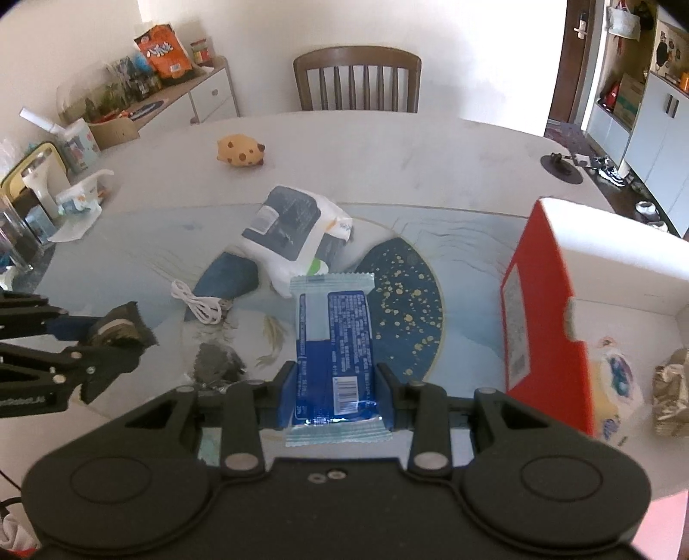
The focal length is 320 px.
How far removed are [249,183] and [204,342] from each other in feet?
0.816

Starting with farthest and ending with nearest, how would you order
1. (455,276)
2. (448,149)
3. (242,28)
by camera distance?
(242,28) → (448,149) → (455,276)

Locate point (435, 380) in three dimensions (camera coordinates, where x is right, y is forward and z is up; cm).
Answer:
(7.7, 23.9, -6.8)

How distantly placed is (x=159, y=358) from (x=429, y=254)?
286 millimetres

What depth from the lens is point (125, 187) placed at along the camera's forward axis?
0.479 metres

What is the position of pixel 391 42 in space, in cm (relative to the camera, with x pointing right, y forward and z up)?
(19.3, 87.1, 89.7)

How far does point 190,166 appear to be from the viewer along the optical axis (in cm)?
48.0

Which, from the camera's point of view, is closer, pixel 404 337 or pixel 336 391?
pixel 336 391

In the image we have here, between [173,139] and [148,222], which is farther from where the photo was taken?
[173,139]

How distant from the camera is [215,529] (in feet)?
0.127

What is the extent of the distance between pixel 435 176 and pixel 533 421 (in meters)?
0.392

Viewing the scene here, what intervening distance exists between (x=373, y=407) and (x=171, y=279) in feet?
0.944

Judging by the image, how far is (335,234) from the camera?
31.5 centimetres

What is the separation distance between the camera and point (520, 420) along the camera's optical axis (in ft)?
0.229

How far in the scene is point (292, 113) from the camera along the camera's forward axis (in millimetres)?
561

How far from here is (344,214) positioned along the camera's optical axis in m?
0.330

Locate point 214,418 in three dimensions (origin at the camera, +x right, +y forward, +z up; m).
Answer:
(-0.036, 0.086, -0.037)

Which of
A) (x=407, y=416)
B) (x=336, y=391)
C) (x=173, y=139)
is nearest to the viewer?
(x=407, y=416)

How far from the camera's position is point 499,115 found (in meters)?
1.019

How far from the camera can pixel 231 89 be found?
1.069 metres

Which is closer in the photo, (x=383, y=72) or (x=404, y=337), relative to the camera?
(x=404, y=337)

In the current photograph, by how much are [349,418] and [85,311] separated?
0.369 m

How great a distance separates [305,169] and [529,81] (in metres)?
1.095
